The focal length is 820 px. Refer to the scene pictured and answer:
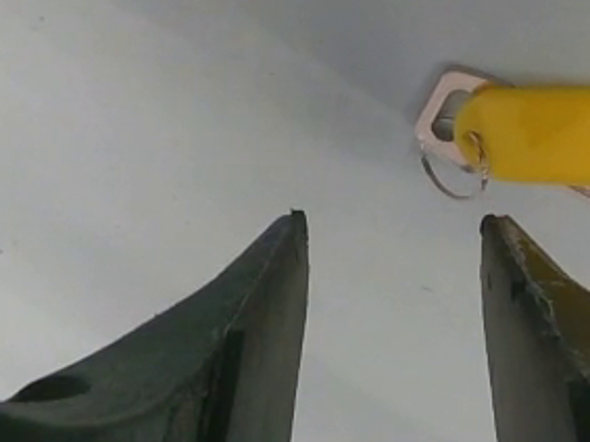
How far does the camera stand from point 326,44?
15.8 cm

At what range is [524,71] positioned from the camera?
0.463 ft

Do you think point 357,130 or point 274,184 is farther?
point 274,184

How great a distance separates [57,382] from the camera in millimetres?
81

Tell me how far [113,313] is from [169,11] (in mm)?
144

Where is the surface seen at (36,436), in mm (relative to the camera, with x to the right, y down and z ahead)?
(-14, 11, 47)

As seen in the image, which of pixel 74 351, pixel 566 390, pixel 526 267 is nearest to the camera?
pixel 566 390

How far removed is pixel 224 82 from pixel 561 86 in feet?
0.247

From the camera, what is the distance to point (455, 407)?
0.235 metres

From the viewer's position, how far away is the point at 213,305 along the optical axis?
0.343 ft

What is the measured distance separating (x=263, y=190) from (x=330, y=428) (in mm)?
111

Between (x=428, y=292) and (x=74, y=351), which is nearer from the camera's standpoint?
(x=428, y=292)

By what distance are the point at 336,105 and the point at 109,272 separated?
12.7 cm

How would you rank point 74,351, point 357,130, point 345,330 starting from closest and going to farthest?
point 357,130 → point 345,330 → point 74,351

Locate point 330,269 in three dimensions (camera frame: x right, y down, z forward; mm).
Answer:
(10, 12, 214)

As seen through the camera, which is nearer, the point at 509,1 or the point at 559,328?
the point at 559,328

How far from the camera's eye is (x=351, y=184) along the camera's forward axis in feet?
0.610

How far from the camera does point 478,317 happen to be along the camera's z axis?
7.88 inches

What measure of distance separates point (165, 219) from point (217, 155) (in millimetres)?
39

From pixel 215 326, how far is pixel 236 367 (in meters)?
0.011

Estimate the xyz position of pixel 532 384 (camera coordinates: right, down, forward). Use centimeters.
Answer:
(2.7, 1.8, 9.1)

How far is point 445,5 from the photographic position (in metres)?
0.139

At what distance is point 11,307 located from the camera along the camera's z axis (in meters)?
0.327
